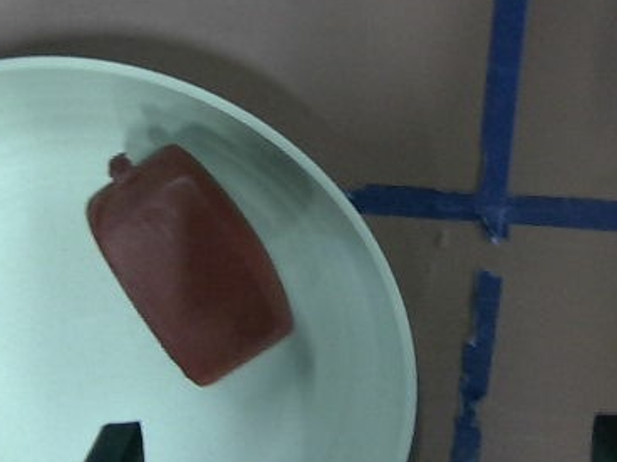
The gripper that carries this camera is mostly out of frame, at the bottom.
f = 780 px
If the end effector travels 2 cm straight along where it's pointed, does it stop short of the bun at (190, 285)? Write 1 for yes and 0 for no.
1
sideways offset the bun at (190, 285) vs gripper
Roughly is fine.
Left 4 cm
